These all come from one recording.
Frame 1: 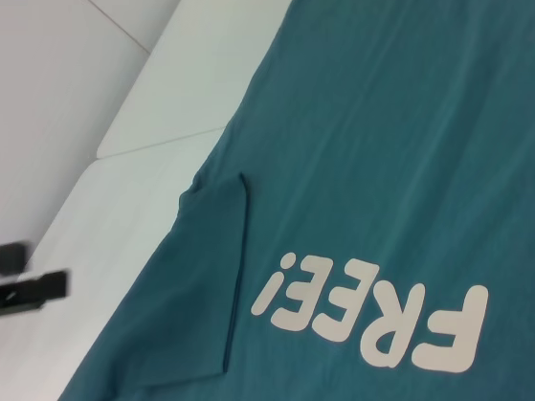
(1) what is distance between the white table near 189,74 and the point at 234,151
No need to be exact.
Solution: 25 centimetres
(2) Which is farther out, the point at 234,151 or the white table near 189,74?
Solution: The white table near 189,74 is more distant.
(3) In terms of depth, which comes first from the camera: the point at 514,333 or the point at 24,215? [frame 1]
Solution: It's the point at 514,333.
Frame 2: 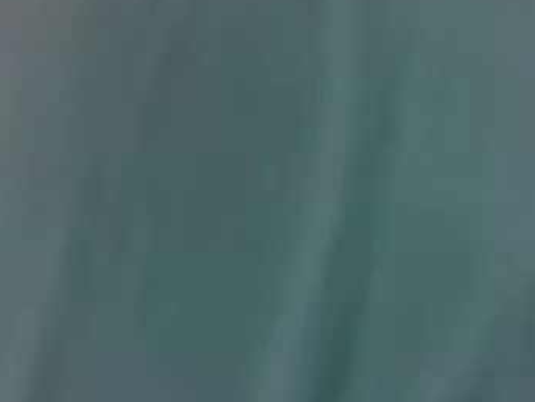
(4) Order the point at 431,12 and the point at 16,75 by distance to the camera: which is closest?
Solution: That's the point at 431,12.
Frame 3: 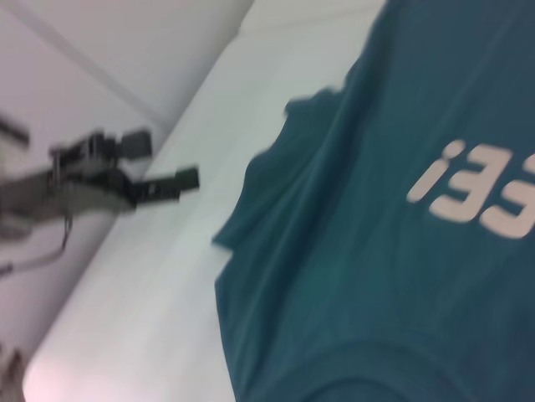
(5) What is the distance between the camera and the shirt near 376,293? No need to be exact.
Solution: Maybe 35 centimetres.
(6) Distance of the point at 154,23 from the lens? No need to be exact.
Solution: It's about 77 centimetres away.
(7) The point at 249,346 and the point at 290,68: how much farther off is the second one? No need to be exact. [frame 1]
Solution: Around 19 centimetres, I think.
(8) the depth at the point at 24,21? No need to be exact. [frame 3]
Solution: 69 centimetres, roughly.
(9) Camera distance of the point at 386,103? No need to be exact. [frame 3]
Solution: Roughly 45 centimetres from the viewpoint.
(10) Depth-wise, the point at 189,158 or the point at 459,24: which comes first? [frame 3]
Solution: The point at 459,24 is closer.
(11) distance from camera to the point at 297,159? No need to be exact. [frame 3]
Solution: It's 49 centimetres away.
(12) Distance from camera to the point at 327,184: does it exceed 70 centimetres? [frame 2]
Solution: no
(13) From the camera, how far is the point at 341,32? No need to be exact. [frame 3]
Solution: Estimated at 57 centimetres.
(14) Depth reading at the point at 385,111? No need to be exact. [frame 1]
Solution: The point at 385,111 sits about 44 centimetres away.
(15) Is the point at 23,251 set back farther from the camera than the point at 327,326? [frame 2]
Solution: yes
